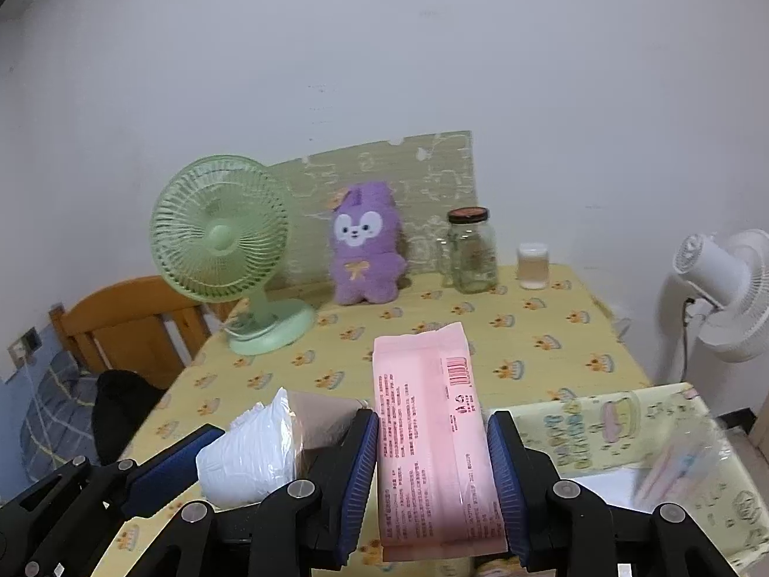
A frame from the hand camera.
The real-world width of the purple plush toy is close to 126 millimeters.
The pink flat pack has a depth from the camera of 114 millimeters.
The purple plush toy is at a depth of 600 millimeters.
